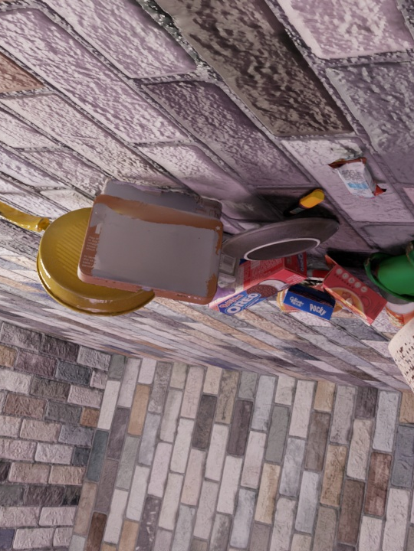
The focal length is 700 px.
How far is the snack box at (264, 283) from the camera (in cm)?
121.8
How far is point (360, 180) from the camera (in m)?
0.791
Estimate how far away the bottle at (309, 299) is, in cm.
138.9
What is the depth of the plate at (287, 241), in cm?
101.5
